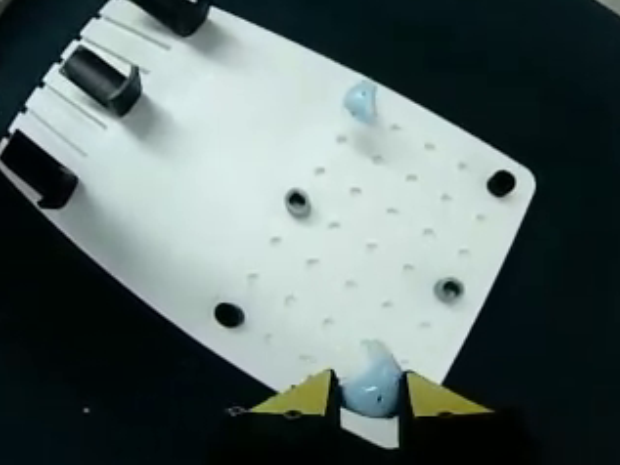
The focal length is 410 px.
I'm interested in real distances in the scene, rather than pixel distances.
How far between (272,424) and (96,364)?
0.16 meters

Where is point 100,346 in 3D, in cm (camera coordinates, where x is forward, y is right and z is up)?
(19.6, -11.4, -6.1)

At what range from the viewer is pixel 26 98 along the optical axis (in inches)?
9.10

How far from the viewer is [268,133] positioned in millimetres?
206

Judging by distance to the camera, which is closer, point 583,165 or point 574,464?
point 574,464

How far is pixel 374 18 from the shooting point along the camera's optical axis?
8.96 inches

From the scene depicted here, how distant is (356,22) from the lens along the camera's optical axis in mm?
227

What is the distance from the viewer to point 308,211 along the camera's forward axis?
0.639ft

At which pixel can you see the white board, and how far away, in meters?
(323, 149), 0.203 meters

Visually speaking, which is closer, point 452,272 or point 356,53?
point 452,272

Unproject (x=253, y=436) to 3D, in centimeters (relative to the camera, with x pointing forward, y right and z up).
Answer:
(8.1, -1.3, -4.4)

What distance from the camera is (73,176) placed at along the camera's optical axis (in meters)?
0.20

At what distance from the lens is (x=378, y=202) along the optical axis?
0.642ft

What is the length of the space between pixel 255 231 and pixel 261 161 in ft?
0.12

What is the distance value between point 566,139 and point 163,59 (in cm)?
24.5

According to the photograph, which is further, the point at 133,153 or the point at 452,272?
the point at 133,153

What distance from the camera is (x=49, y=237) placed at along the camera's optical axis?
20.8 cm

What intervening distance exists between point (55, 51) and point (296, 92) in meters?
0.19
